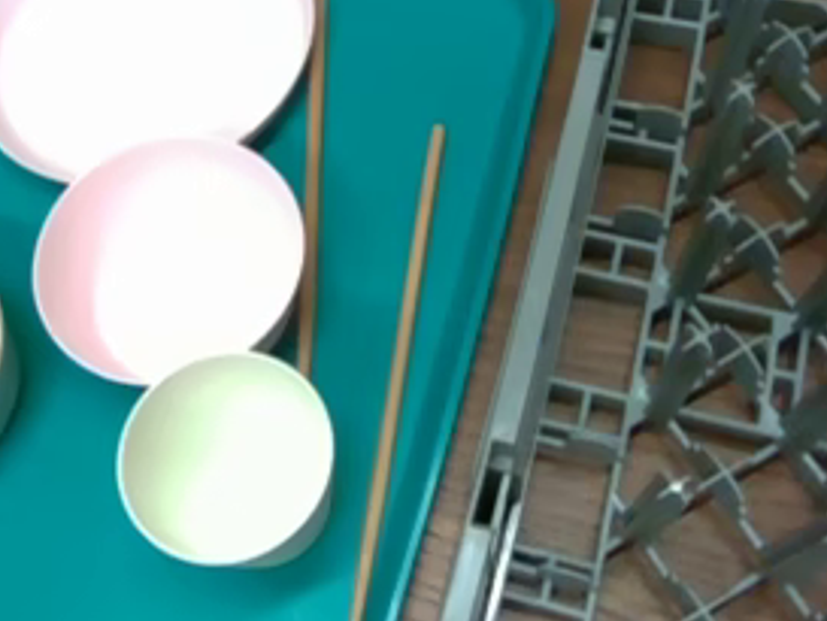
Input: Set the gripper width for the white bowl at [231, 437]: how wide is it?
A: 14.1 cm
B: 7.6 cm
Output: B: 7.6 cm
Input: Who is nearer to the camera, the white bowl at [231, 437] or the white plate at [143, 28]?
A: the white plate
B: the white bowl
Output: B: the white bowl
